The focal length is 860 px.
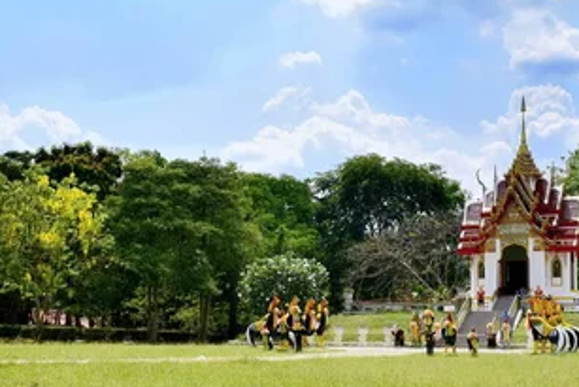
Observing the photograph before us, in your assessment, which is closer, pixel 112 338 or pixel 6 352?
pixel 6 352

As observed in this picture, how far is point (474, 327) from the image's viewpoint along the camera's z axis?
32.4 meters

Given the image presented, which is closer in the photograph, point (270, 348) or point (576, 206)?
point (270, 348)

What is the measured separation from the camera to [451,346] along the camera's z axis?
2353cm

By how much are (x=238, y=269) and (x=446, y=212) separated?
15.9 metres

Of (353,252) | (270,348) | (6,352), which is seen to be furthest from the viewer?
(353,252)

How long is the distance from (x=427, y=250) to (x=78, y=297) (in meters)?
19.0

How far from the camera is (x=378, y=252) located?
45587 mm

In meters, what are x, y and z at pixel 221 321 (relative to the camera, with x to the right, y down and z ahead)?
(-3.56, 6.78, 45.26)

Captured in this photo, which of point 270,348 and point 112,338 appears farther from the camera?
point 112,338

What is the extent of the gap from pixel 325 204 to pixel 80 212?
79.9 ft

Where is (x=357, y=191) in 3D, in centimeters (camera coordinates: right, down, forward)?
(431, -11, 5398)

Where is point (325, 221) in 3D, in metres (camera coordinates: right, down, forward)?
(2.32, 1.83, 54.85)

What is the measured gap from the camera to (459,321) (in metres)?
33.9

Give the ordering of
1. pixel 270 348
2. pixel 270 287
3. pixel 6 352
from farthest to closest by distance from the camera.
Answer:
pixel 270 287 > pixel 270 348 > pixel 6 352

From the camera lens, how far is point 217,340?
39.9m

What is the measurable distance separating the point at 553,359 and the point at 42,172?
22.2 meters

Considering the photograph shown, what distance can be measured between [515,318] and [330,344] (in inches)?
344

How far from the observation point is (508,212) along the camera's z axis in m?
38.4

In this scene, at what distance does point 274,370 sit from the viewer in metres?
13.8

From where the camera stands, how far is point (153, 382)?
11.4m

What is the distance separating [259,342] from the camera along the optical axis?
2845 cm

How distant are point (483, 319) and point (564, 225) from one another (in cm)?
838
